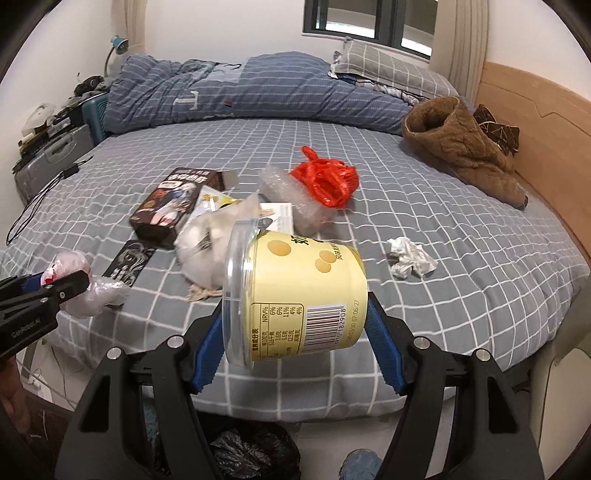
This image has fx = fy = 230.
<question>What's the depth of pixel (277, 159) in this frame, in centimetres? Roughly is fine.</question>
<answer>52</answer>
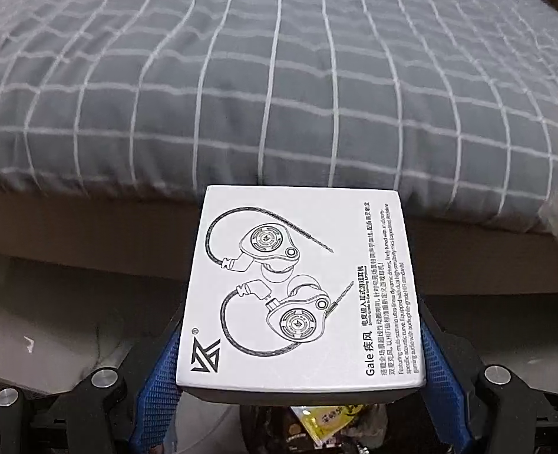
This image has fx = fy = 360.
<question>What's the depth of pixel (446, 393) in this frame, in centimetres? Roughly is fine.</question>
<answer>7</answer>
